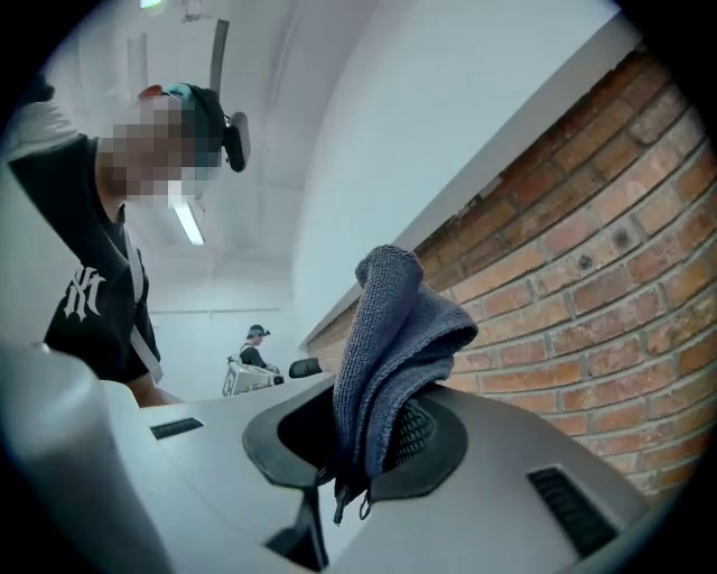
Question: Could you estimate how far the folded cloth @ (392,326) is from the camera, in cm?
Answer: Roughly 8 centimetres.

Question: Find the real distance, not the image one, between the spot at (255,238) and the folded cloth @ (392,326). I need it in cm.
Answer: Roughly 303 centimetres.

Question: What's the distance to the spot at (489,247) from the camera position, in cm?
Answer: It's roughly 33 centimetres from the lens.

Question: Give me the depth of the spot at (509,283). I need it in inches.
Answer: Estimated at 12 inches.

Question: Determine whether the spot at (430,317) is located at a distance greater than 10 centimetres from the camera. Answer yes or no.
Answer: no

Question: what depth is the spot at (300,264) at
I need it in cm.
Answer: It's roughly 180 centimetres from the lens.

